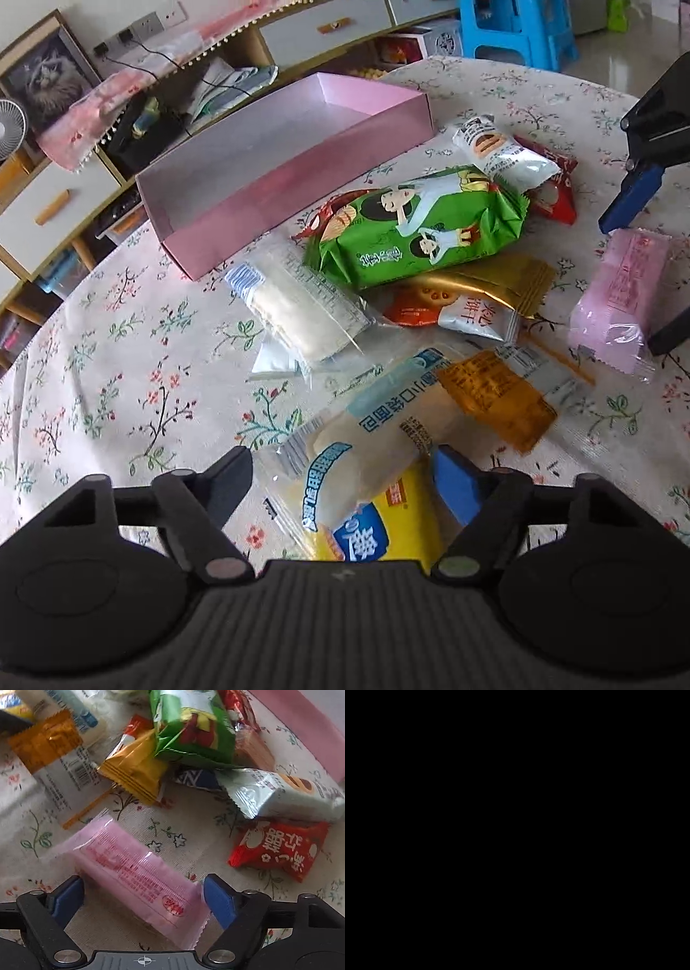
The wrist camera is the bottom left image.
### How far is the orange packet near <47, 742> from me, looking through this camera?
16.0 centimeters

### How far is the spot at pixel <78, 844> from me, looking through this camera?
12.6 centimeters

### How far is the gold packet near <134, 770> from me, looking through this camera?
16.5 centimeters

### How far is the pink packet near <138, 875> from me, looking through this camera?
12.8 centimeters

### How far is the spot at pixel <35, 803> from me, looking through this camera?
16.9 centimeters

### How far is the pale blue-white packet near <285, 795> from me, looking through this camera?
15.6 centimeters

